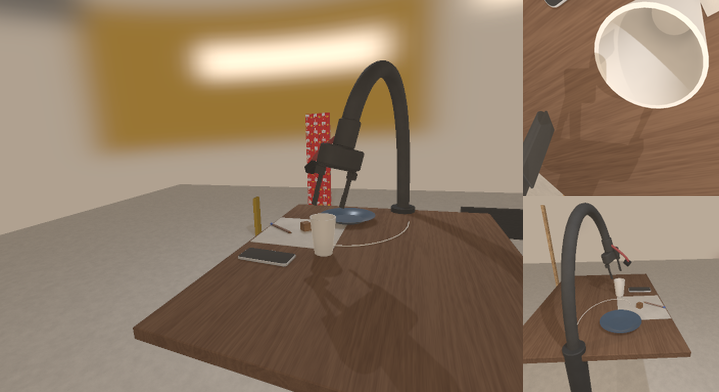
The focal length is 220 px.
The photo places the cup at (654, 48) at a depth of 8.2 inches.
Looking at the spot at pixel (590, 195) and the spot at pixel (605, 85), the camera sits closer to the spot at pixel (605, 85).
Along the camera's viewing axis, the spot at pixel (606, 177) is 18.0 inches out.
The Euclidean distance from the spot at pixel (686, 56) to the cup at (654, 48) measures 1.4 inches.
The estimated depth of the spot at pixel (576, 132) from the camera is 15.7 inches.
